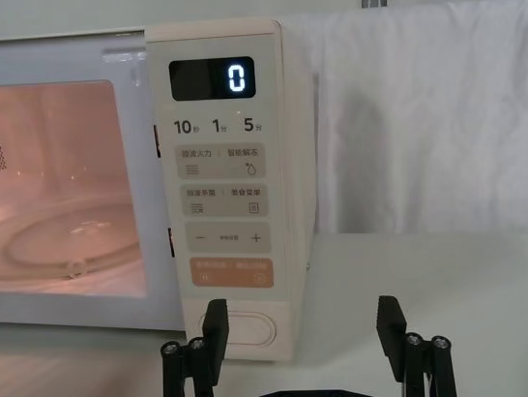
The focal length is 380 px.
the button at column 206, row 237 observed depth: 25.6 cm
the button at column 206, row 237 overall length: 5.6 cm
